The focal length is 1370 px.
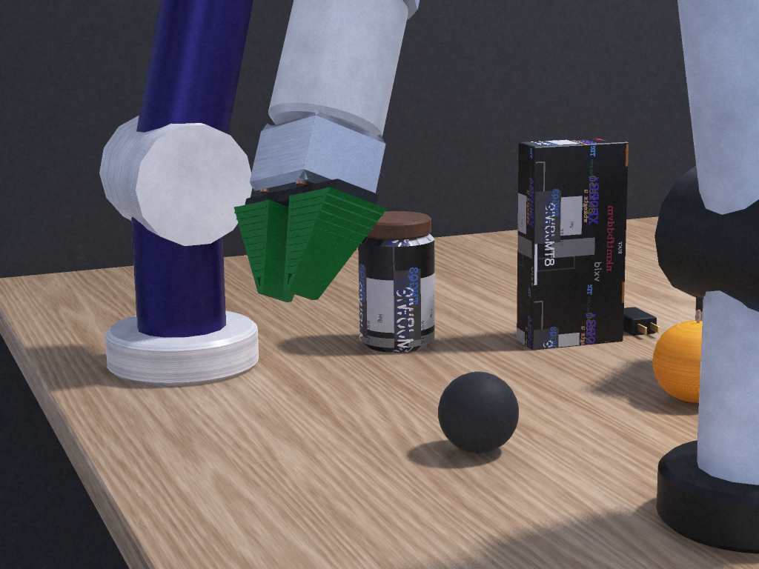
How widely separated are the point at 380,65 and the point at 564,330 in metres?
0.606

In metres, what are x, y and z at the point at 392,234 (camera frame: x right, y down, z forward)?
(0.011, -0.043, 1.187)

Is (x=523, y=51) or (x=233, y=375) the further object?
(x=523, y=51)

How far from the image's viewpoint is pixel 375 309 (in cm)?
120.5

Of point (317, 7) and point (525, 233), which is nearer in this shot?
point (317, 7)

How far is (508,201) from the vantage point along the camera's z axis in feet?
5.757

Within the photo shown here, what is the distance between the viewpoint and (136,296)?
3.785ft

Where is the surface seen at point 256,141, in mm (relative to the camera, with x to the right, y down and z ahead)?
(-144, -168, 1610)

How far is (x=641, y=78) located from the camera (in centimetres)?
179.2

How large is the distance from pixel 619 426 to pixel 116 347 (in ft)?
1.369

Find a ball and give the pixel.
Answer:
(478, 412)

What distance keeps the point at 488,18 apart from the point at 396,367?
0.667 m

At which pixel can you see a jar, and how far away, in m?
(397, 284), 1.194 m

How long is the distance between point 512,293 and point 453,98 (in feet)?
1.186

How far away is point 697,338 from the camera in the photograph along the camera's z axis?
3.408 ft

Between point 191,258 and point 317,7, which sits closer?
point 317,7

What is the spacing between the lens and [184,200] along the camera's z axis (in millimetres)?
1099

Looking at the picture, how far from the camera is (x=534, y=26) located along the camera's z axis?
1.717 meters

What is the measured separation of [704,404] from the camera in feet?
2.685
